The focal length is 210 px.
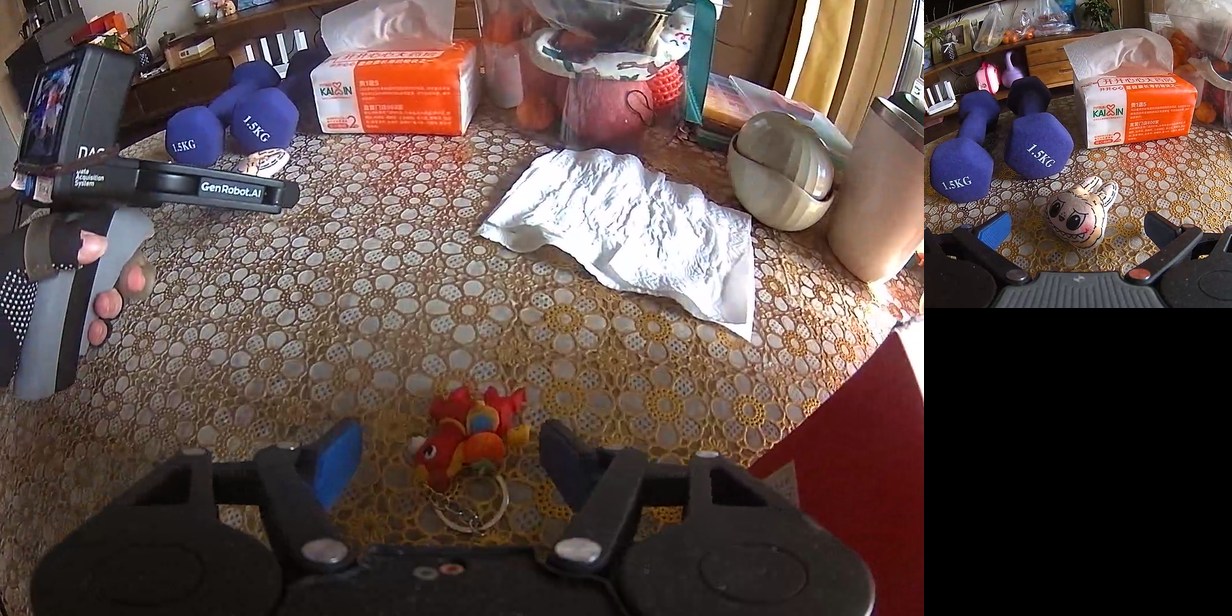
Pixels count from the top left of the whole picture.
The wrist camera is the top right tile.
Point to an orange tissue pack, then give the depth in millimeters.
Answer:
(1139,111), 203 millimeters

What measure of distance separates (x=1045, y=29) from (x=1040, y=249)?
4.472ft

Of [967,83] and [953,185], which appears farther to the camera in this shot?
[967,83]

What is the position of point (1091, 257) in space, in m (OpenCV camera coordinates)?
(0.009, 0.073, 0.136)

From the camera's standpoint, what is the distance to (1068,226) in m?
0.134

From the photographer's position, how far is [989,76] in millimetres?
1192

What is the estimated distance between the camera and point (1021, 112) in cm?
22.6

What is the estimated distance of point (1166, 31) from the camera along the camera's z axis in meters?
0.221

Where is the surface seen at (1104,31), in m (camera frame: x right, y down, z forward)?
(0.177, -0.823, 1.226)

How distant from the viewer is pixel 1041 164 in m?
0.183

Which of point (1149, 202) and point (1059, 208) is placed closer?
point (1059, 208)

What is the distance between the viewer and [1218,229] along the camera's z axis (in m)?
0.138

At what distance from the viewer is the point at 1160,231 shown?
11.4 centimetres

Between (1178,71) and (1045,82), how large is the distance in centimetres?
116.4

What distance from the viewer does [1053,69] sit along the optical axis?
4.149 feet

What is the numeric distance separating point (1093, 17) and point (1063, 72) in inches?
19.43

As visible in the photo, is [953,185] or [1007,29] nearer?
[953,185]

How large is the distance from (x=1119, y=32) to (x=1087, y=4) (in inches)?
55.02
